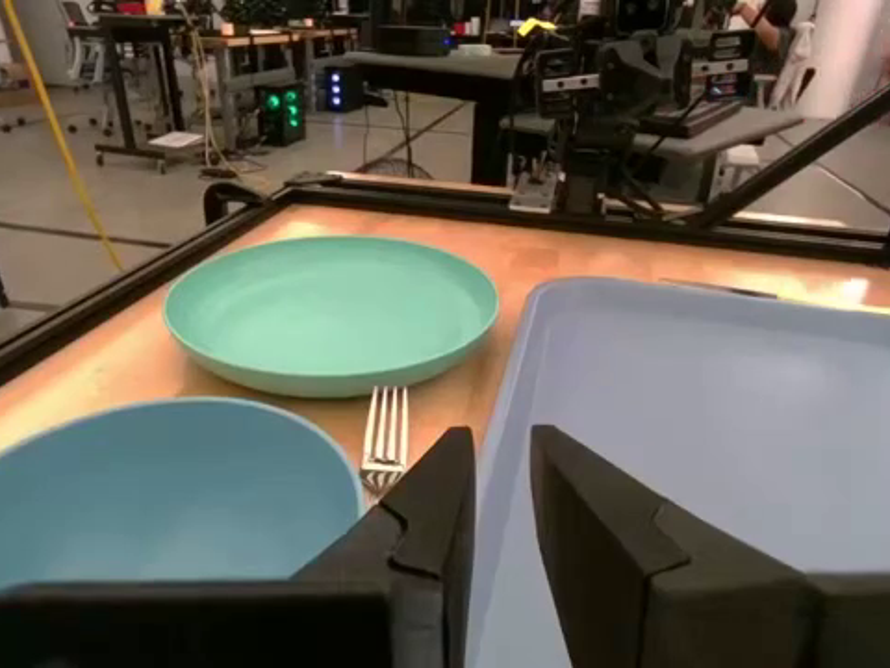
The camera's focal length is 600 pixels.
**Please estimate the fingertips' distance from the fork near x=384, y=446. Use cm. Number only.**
26.2

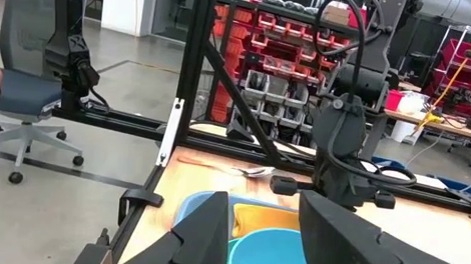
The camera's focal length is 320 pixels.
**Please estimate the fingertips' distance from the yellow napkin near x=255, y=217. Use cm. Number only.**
40.7

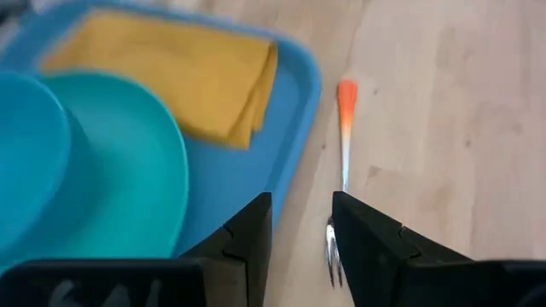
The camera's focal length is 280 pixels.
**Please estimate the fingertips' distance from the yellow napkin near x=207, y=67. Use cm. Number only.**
22.7

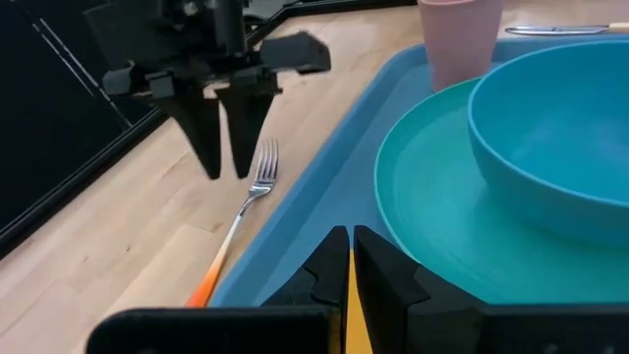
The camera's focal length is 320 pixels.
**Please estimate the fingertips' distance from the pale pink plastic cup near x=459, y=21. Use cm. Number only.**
26.3

